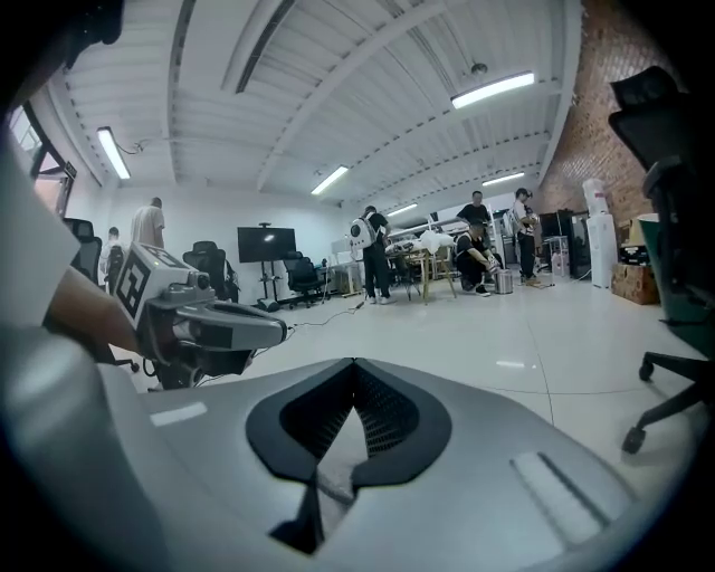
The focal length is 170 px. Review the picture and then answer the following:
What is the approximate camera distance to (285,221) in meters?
3.811

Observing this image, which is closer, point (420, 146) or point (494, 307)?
point (494, 307)

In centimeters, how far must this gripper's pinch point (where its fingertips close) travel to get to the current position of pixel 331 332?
143.4

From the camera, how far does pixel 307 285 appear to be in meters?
3.129

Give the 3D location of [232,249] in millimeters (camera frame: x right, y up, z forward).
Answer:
(-2533, 643, 2955)

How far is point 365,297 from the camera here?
307.3 cm

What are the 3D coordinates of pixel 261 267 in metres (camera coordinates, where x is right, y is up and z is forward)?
(-2.052, 0.294, 3.346)

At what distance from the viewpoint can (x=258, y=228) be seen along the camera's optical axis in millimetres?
3040

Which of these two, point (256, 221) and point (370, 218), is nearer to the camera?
point (370, 218)

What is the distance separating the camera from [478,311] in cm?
137.7

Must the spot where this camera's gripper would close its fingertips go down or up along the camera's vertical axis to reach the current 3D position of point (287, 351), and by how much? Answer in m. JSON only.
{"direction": "down", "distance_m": 0.453}

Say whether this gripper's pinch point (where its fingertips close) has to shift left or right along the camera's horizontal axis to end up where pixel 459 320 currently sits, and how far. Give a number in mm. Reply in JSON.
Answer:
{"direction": "right", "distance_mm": 864}

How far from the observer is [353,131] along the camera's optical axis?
230.9 cm

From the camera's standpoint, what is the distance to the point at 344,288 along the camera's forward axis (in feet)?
13.611

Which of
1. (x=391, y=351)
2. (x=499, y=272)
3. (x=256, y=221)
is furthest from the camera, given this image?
(x=256, y=221)

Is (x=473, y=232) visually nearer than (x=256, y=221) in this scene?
Yes

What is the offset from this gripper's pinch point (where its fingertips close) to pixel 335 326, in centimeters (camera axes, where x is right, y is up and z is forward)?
(-20.4, -39.4, 150.3)

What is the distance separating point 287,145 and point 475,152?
153.03 inches

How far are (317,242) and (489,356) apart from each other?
14.324 ft

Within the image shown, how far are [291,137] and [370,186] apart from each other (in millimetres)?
2679

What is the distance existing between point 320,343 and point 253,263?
2.915 metres

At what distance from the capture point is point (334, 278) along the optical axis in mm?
4652

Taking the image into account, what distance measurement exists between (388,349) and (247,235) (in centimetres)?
327.7

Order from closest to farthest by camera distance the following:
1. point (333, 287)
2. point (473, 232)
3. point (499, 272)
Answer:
1. point (499, 272)
2. point (473, 232)
3. point (333, 287)

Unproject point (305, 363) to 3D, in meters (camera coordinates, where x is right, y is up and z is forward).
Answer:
(-0.303, -0.484, 0.907)

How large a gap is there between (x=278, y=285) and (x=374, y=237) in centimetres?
245.8

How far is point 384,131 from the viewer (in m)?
2.350
